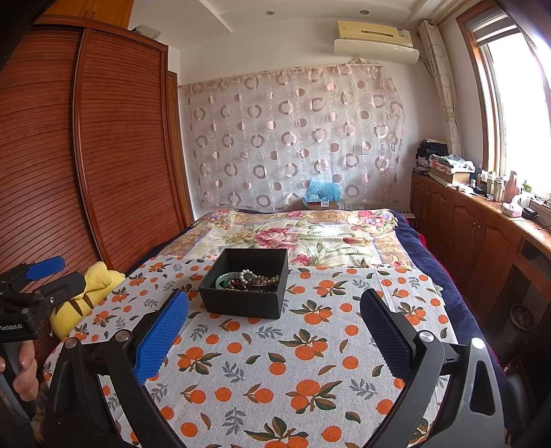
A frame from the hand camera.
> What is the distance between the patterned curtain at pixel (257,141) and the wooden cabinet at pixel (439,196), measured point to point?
178.9 cm
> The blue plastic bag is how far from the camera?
208.2 cm
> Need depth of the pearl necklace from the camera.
38.3 cm
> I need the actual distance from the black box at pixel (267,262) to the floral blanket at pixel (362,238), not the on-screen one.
86.2 cm
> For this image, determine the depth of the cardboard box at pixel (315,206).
194.4 cm
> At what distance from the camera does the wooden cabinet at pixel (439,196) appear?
134.3 cm
